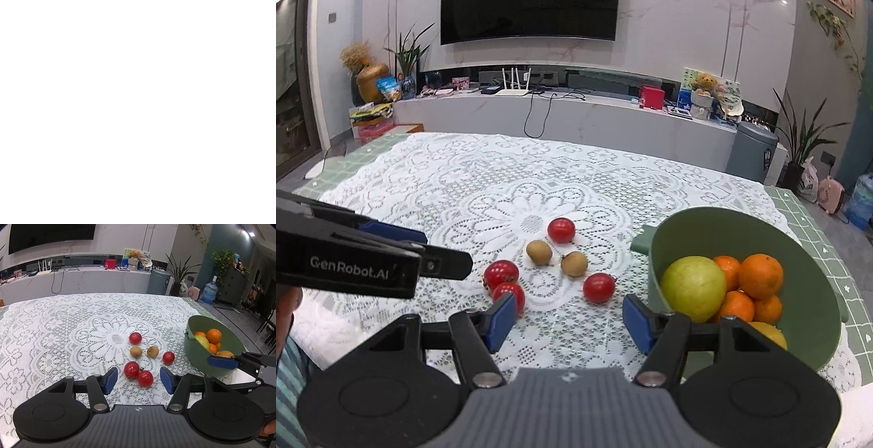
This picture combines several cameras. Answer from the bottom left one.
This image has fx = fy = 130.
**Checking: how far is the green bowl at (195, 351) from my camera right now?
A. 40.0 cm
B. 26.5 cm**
B. 26.5 cm

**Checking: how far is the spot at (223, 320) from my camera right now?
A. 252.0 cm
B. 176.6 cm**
B. 176.6 cm

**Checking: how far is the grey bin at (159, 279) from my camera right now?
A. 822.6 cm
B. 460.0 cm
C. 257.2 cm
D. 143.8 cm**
D. 143.8 cm

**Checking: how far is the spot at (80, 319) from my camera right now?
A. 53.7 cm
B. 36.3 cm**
B. 36.3 cm

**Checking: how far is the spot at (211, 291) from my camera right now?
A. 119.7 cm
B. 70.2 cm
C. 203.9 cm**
C. 203.9 cm

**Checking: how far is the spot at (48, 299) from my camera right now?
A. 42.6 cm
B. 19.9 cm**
A. 42.6 cm

